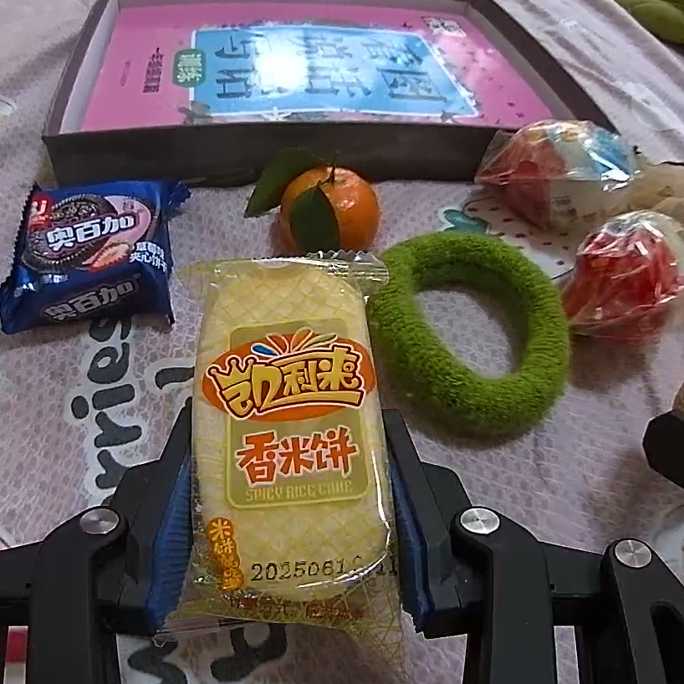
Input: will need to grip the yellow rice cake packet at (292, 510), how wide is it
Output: The physical width of the yellow rice cake packet at (292, 510) comes out to 38 millimetres.
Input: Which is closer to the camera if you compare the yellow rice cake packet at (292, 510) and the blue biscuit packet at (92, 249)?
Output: The nearer to the camera, of the yellow rice cake packet at (292, 510) and the blue biscuit packet at (92, 249), is the yellow rice cake packet.
